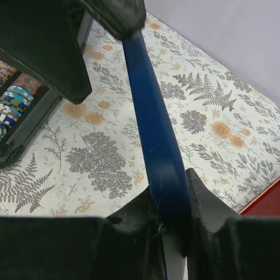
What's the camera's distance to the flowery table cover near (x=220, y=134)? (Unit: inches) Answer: 19.6 in
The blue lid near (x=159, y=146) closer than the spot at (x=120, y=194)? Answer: Yes
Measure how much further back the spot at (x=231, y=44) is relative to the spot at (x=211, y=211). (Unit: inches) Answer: 19.7 in
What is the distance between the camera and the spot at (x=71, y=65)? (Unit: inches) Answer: 6.3 in
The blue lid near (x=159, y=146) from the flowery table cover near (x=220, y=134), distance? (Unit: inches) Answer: 17.0 in
